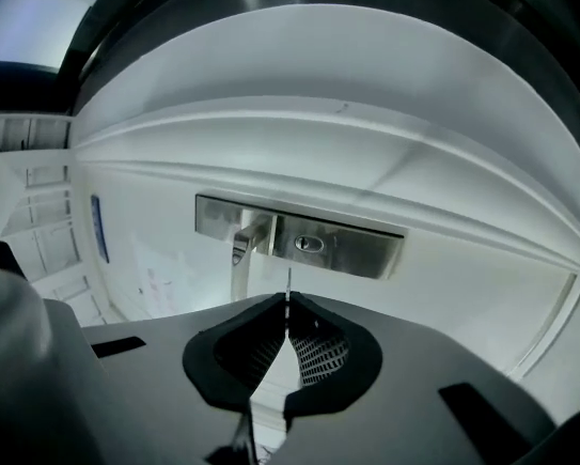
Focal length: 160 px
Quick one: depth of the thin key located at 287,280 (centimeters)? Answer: 25.3 cm
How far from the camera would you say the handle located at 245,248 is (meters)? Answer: 0.190 m
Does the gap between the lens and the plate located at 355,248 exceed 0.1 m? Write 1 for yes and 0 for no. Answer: 1
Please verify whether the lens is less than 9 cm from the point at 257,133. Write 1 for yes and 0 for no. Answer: 0
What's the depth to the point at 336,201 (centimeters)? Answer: 17.4 cm
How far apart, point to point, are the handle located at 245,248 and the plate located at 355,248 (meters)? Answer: 0.141 m
